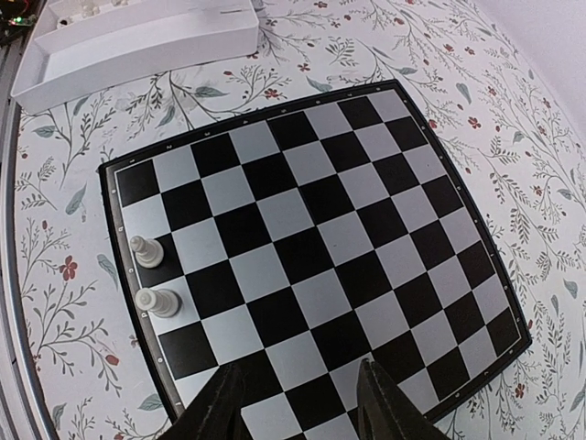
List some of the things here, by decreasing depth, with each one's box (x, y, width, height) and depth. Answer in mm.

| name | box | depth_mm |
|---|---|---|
| white tray | [12, 0, 246, 114] | 267 |
| black and white chessboard | [101, 82, 429, 358] | 210 |
| white chess piece | [130, 236, 34, 33] | 183 |
| white chess piece | [136, 288, 45, 30] | 164 |

